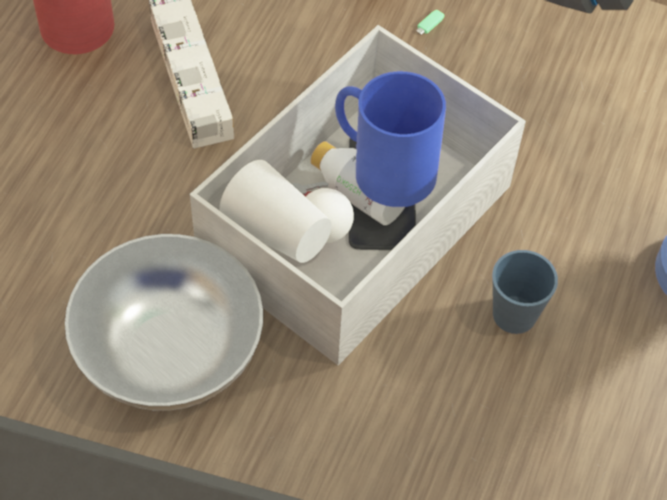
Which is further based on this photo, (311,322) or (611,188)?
(611,188)

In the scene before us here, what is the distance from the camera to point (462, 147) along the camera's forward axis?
1549 mm

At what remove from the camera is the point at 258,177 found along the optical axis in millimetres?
1372

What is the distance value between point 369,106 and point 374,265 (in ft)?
0.578

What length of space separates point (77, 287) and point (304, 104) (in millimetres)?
309

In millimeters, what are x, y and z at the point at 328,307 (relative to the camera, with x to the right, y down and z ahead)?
(-5, 56, 1340)

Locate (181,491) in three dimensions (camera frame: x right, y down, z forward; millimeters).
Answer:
(-91, 144, 820)

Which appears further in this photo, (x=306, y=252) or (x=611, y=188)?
(x=611, y=188)

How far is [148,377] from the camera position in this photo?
140.2 centimetres

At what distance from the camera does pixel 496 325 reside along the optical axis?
1.450 m

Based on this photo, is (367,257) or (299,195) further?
(367,257)

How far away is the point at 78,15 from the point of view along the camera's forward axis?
1.576 m

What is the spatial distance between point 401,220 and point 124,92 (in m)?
0.365

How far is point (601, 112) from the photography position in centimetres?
160.6

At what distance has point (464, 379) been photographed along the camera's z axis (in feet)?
4.642

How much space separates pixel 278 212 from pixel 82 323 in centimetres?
23.3

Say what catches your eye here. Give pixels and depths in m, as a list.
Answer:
- cup (275, 212): 1.355 m
- bowl (164, 322): 1.436 m

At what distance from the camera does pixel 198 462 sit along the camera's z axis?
4.454 ft
